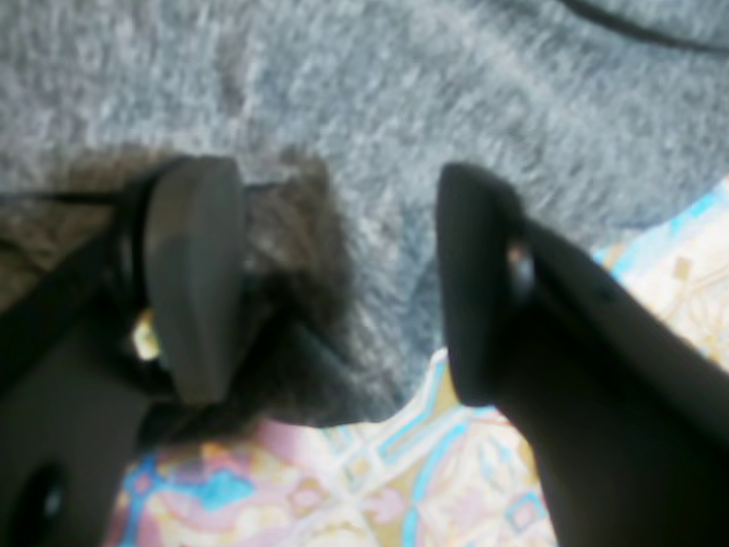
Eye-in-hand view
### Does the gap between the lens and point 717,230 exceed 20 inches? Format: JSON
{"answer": false}

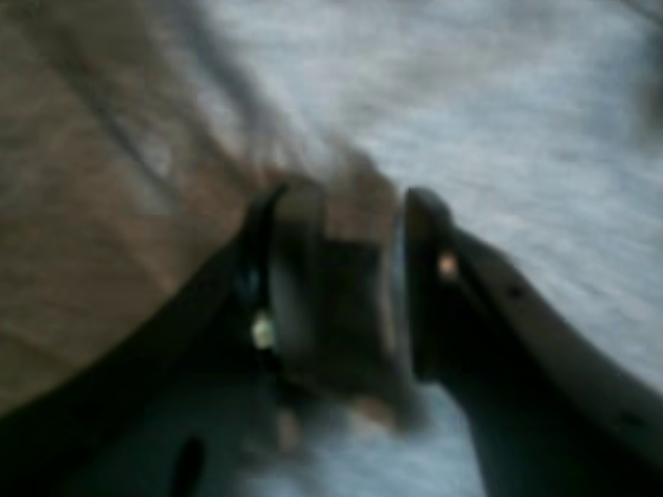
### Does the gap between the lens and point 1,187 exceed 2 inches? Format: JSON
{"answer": true}

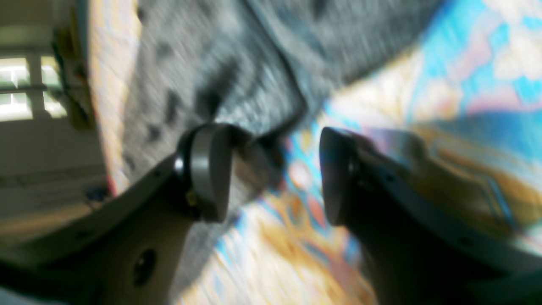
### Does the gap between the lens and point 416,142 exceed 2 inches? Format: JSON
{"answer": true}

